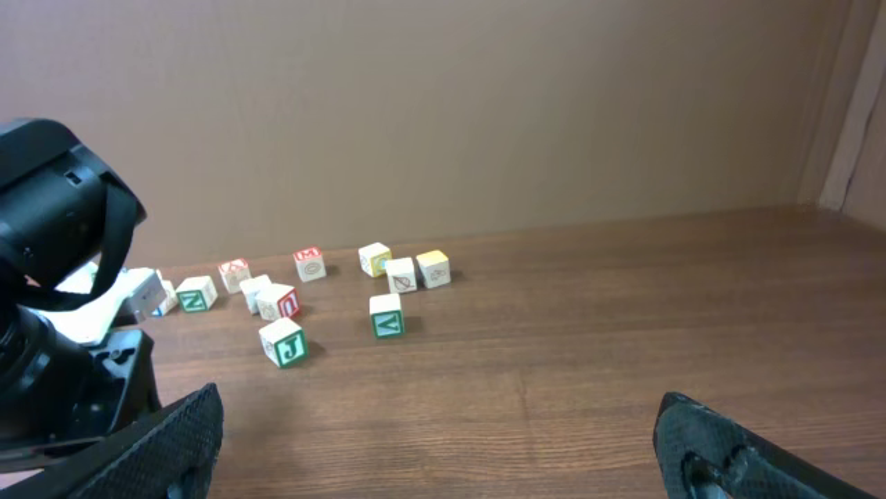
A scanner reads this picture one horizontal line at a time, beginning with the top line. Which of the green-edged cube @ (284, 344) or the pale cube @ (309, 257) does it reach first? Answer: the pale cube
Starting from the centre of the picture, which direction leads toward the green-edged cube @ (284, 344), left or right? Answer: left
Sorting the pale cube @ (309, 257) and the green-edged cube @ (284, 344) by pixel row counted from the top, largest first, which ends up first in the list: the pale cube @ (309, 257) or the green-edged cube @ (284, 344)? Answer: the green-edged cube
